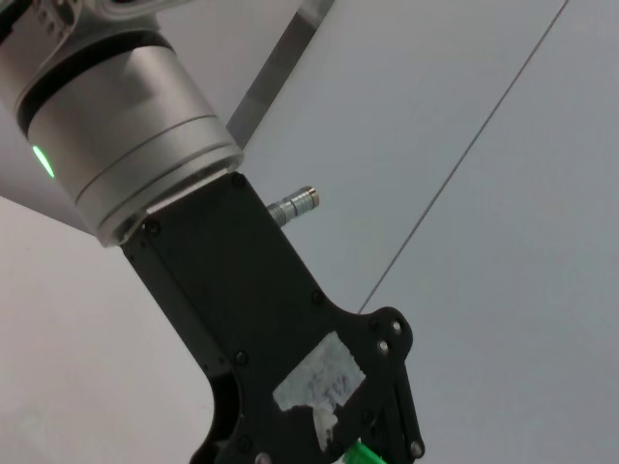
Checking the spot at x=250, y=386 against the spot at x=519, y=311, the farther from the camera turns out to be the spot at x=519, y=311.
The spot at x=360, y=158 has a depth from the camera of 0.73 m.
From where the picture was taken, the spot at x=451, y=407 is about 0.53 m away.
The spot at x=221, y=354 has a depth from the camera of 0.17 m.
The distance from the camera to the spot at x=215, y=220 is 0.18 m.
